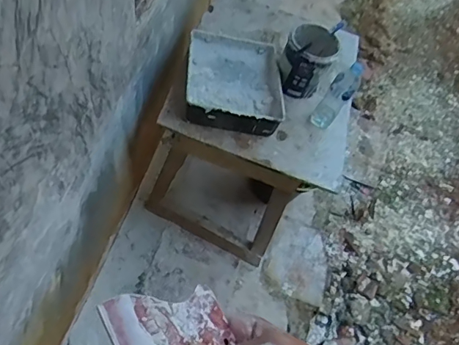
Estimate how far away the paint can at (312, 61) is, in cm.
133.1
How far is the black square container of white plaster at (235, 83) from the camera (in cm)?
134.9
